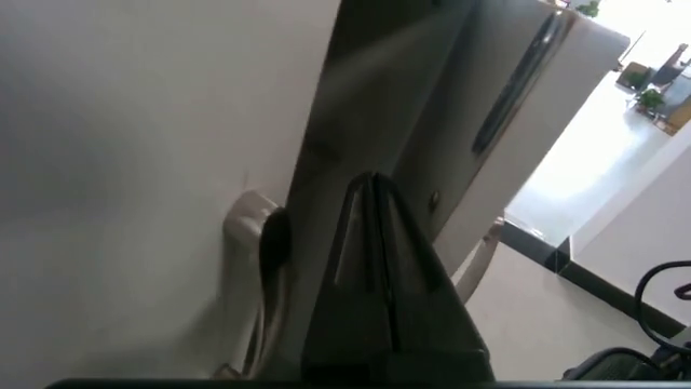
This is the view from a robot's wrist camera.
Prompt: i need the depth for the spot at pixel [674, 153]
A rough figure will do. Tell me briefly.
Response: The spot at pixel [674, 153] sits about 1.11 metres away.

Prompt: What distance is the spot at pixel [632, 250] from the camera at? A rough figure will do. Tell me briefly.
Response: Around 1.22 metres.

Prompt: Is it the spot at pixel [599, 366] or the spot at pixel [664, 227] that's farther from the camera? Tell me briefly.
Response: Probably the spot at pixel [664, 227].

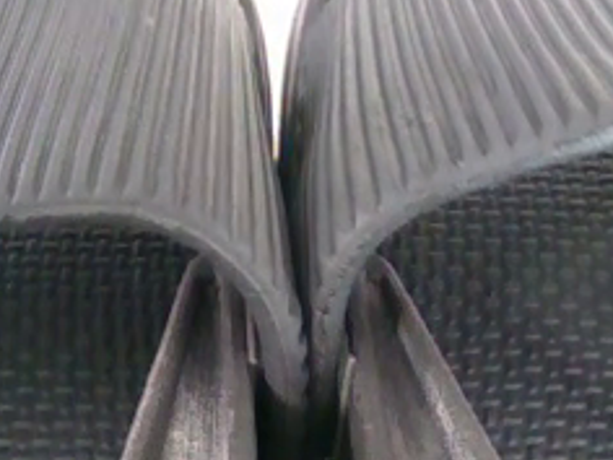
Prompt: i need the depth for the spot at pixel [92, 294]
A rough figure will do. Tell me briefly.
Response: The spot at pixel [92, 294] sits about 0.12 metres away.

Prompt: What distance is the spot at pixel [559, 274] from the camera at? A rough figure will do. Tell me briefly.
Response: Around 0.13 metres.

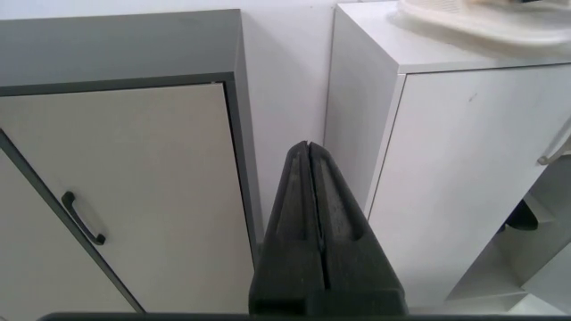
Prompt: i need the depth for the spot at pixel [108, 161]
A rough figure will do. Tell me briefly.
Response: The spot at pixel [108, 161] sits about 0.34 metres away.

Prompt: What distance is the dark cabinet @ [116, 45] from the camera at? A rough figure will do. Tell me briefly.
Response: Around 0.35 metres.

